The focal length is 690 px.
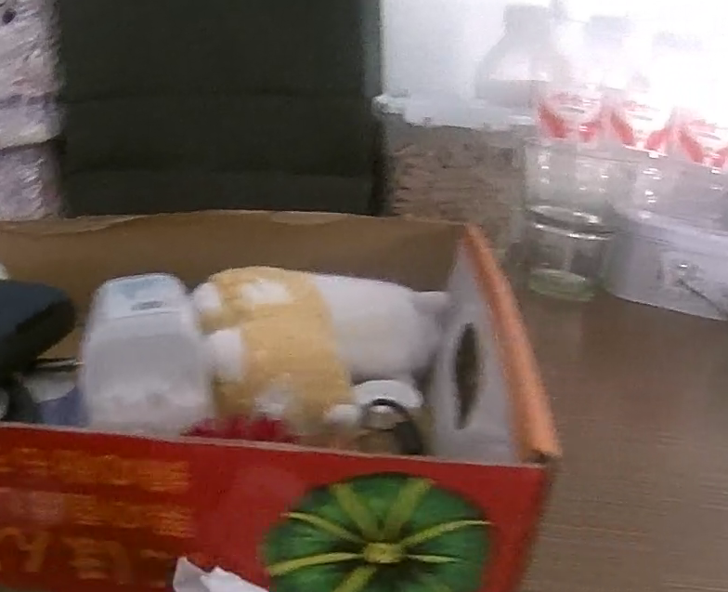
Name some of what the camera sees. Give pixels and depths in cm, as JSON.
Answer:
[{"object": "yellow-and-white plush toy", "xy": [287, 327], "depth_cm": 26.8}]

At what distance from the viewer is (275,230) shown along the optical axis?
1.215ft

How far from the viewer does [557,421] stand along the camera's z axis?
32.2 cm

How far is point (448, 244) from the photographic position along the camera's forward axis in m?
0.368

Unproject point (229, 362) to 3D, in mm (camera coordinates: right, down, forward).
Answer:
(-48, 24, 246)

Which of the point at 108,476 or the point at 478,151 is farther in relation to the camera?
the point at 478,151

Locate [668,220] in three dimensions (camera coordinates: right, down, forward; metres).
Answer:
(0.239, -0.070, 0.507)

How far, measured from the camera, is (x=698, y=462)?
0.297m

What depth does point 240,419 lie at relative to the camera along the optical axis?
0.239m

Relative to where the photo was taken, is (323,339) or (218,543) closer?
(218,543)

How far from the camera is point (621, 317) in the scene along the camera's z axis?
46.8 cm

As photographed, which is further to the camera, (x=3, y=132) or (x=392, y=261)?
(x=3, y=132)

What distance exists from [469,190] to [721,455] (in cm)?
28.4

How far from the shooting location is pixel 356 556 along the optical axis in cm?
16.5

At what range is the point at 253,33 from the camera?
1.636ft

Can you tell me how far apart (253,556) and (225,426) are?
0.074 metres

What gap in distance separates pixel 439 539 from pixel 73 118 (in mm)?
502

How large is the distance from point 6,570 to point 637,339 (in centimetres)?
39.1
